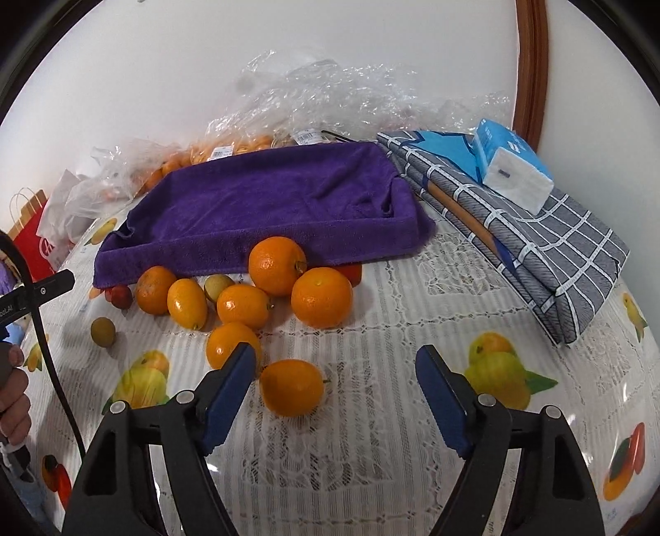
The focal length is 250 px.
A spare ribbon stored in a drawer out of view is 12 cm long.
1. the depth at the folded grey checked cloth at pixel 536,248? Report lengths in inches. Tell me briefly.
6.0 inches or so.
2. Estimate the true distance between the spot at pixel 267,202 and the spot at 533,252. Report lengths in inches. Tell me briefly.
It's about 10.6 inches.
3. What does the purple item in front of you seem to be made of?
It seems to be made of soft towelling fabric.
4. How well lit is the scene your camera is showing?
The scene is brightly and fairly evenly lit.
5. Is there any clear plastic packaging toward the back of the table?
Yes, there is.
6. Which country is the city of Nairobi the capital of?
Nairobi is the capital of Kenya.
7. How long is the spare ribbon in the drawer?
12 cm.
